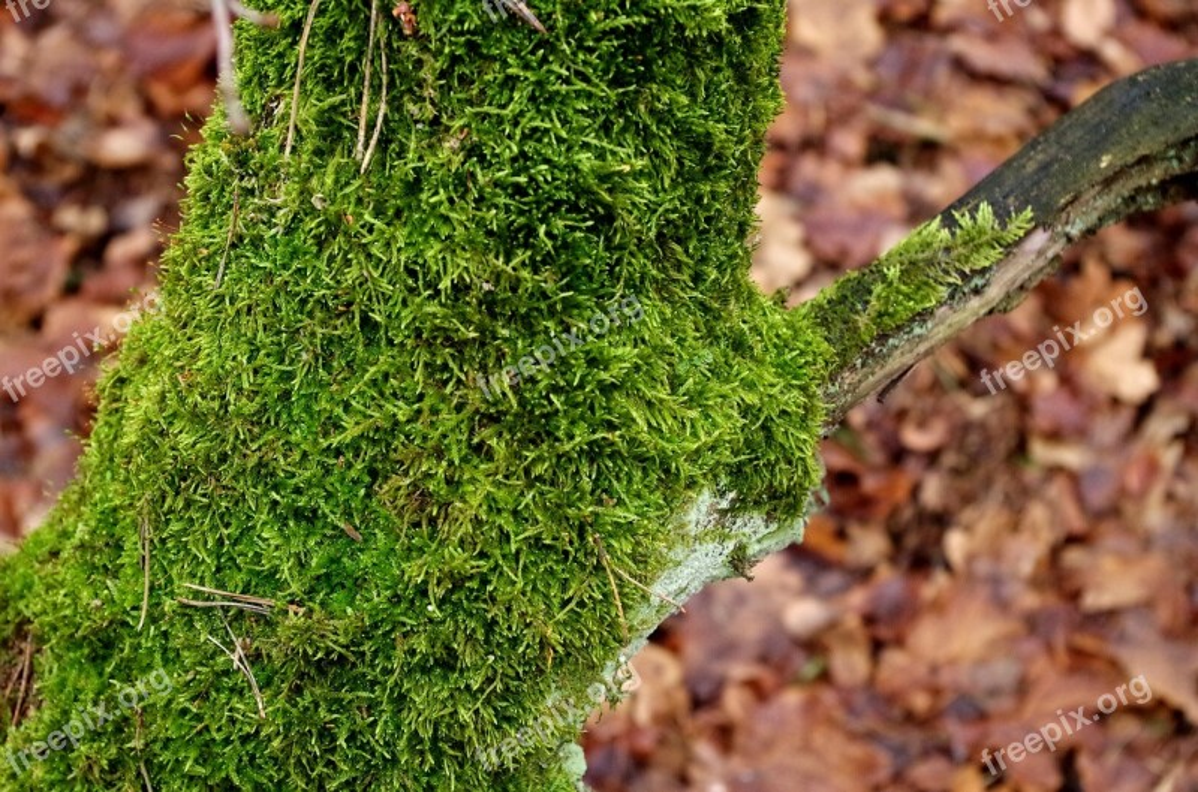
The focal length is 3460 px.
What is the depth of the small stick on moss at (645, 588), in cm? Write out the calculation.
Endpoints: (592, 535), (683, 613)
Physical size ≈ 3.9 cm
Apparent size = √((683 - 592)² + (613 - 535)²) = 120 px
Distance = focal length × physical size / apparent size = 3460 × 3.9 / 120 = 112.5 cm
